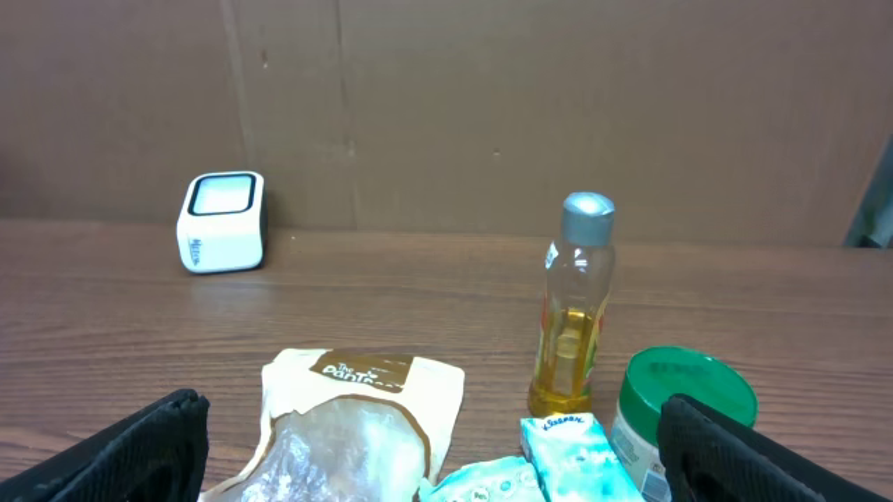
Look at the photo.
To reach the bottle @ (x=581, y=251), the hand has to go right.
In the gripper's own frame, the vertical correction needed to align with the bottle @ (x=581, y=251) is 1.8 inches down.
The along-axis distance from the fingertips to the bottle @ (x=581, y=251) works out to 7.1 inches.
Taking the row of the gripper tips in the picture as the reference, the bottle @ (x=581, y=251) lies above it.
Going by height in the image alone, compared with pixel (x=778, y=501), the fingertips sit higher.
